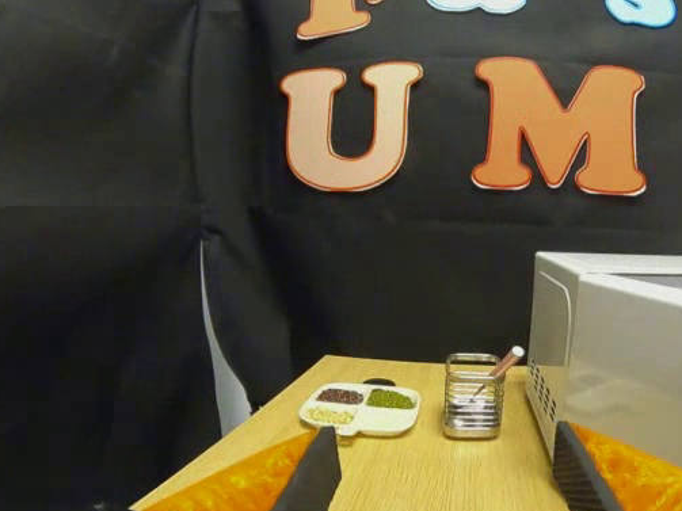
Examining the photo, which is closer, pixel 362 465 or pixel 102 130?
pixel 362 465

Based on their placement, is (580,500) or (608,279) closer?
(580,500)

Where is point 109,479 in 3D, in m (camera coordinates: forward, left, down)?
(0.711, 0.526, 0.524)

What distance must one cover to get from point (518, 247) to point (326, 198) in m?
0.420

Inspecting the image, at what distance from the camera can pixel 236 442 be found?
1.527ft

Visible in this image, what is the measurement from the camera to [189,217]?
982 mm

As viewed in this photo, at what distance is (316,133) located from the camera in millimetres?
914

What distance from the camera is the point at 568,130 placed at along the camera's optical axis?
751mm

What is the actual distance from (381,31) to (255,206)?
1.775ft

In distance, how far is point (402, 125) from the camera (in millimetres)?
854

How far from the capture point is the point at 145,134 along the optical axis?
0.863 meters

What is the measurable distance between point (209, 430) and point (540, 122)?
1.124 metres

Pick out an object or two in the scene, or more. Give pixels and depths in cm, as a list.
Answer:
- utensil [507,362]: 46.3 cm

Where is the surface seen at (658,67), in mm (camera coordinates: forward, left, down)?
(668, -662, -475)

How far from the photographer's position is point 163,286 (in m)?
0.909

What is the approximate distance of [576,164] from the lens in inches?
29.78

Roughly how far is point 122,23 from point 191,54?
0.240m

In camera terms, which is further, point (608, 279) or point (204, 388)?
point (204, 388)
